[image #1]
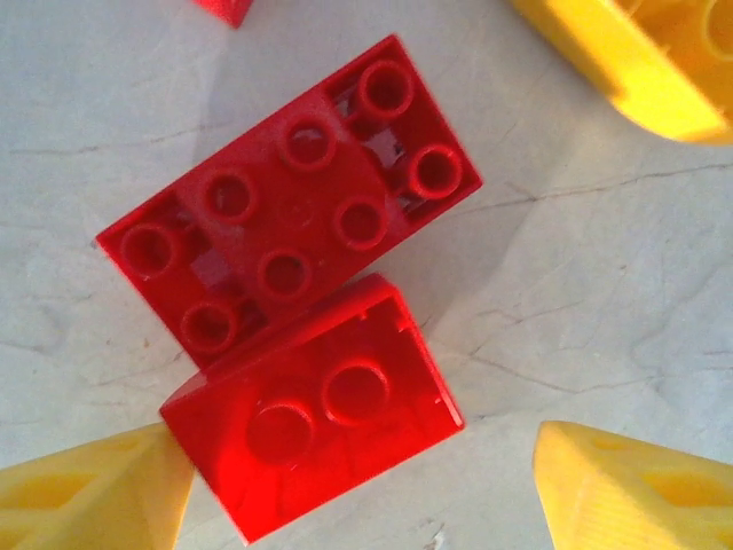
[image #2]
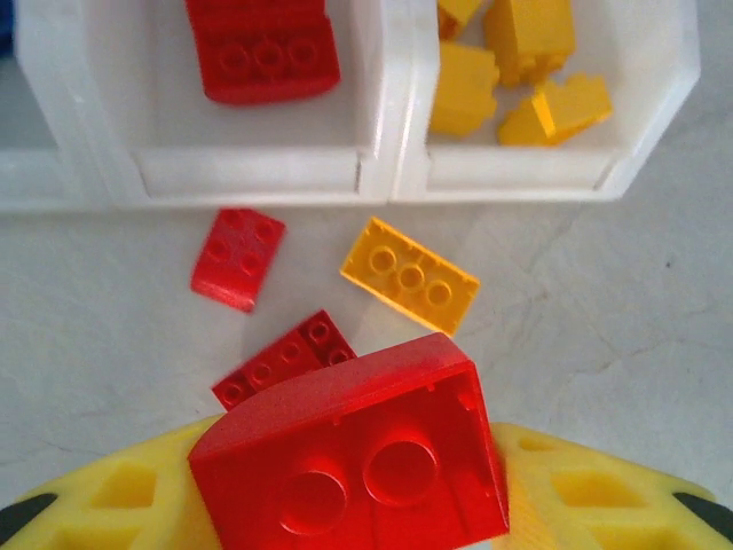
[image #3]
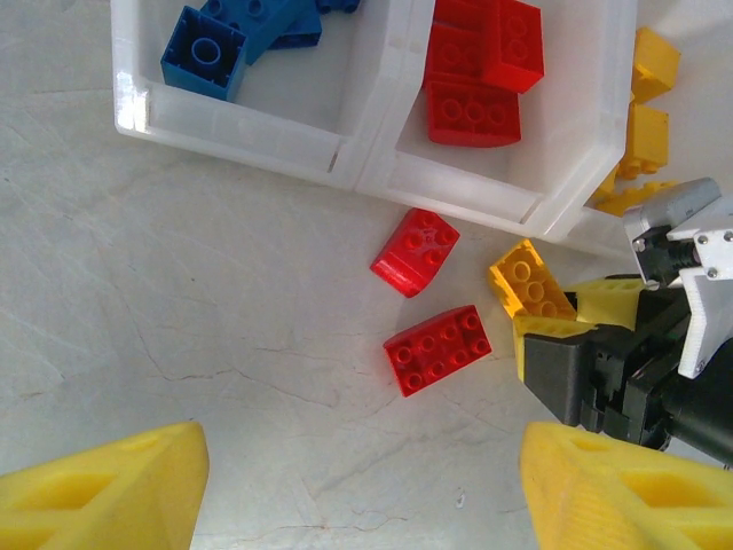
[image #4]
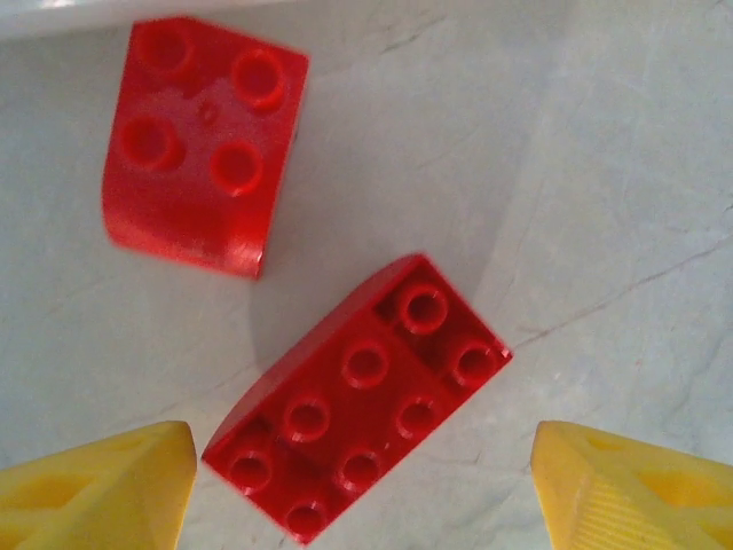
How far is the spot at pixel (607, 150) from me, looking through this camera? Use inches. approx. 4.4 inches
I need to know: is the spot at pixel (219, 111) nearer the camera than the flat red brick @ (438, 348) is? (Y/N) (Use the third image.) Y
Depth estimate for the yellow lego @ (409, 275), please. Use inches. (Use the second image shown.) approx. 8.6 inches
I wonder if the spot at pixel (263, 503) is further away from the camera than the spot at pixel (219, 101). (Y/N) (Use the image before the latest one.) Y
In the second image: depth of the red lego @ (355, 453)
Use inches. approx. 2.9 inches
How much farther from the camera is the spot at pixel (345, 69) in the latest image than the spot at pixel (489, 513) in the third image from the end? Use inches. 1.1 inches
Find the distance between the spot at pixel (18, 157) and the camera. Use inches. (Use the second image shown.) approx. 6.8 inches
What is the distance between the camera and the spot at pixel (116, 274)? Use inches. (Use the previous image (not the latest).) approx. 9.1 inches
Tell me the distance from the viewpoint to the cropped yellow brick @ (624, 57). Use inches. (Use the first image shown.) approx. 3.3 inches
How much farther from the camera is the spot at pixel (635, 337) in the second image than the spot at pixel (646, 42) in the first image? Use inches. 7.0 inches
